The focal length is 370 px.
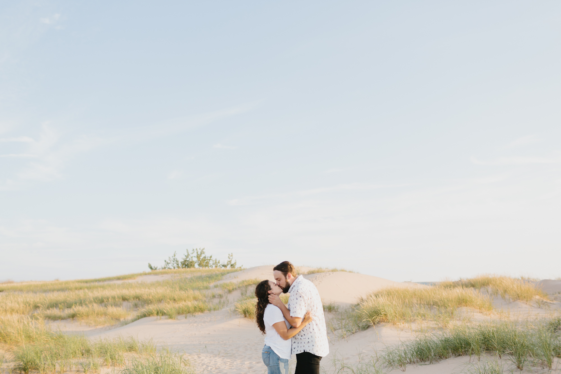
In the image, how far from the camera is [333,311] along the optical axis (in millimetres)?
13680

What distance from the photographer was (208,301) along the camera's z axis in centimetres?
1841

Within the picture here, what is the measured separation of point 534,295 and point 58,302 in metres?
22.9

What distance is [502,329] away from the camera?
627 centimetres

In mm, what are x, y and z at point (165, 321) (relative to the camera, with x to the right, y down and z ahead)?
(-4622, 5404, 14664)

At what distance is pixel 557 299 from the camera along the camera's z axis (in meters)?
15.5

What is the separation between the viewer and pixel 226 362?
9188 millimetres

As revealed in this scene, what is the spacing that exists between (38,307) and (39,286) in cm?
1354

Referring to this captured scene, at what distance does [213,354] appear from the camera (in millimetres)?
9945

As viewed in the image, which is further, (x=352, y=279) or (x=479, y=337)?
(x=352, y=279)

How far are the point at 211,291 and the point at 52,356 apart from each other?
43.8 feet

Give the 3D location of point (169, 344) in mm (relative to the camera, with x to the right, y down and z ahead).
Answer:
(-3483, 4940, 11469)

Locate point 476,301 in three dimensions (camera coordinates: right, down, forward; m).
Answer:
(6.39, 3.73, 11.92)

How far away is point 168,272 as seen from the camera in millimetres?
36344

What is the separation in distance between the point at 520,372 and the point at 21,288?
36.4m

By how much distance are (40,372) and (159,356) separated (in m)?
2.25

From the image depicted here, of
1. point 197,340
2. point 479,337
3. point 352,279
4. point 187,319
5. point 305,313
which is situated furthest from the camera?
point 352,279

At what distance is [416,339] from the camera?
24.5 feet

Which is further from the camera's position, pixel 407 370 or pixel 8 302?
pixel 8 302

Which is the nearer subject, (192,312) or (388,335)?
(388,335)

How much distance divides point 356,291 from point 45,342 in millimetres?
12627

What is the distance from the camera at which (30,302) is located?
19844 mm

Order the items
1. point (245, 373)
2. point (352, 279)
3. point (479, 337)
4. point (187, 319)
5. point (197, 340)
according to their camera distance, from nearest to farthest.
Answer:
point (479, 337) < point (245, 373) < point (197, 340) < point (187, 319) < point (352, 279)
